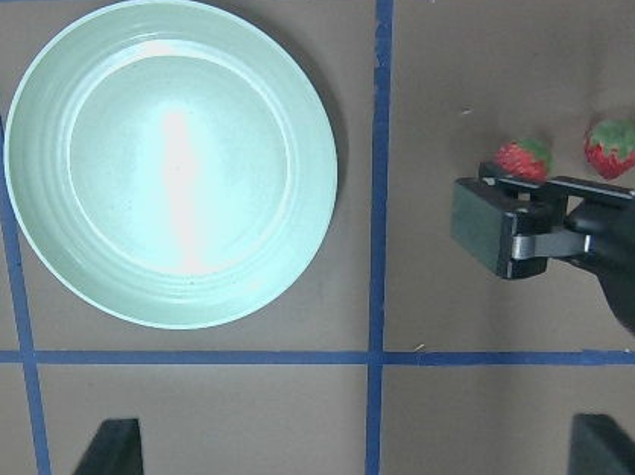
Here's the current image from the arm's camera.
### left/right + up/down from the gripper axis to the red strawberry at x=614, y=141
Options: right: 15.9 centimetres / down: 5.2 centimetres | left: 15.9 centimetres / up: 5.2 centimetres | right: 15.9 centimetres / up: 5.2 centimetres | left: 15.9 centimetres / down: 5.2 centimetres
right: 15.9 centimetres / up: 5.2 centimetres

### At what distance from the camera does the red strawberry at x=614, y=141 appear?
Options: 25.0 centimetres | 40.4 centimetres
40.4 centimetres

